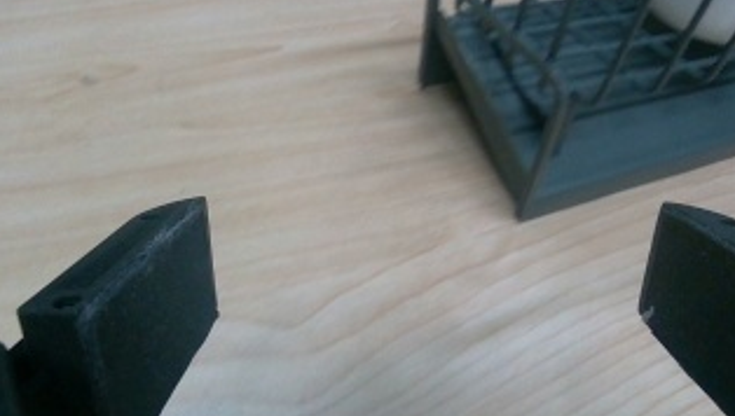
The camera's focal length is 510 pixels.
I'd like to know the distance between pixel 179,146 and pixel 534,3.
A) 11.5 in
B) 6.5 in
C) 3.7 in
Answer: B) 6.5 in
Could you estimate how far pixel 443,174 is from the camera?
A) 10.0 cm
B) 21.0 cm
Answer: B) 21.0 cm
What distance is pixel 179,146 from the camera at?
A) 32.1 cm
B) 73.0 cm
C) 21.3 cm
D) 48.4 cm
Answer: C) 21.3 cm
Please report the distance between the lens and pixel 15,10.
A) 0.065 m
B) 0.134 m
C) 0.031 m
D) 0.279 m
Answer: D) 0.279 m
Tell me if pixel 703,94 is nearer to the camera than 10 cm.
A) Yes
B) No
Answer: B) No
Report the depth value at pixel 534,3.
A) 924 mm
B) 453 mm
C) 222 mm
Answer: C) 222 mm
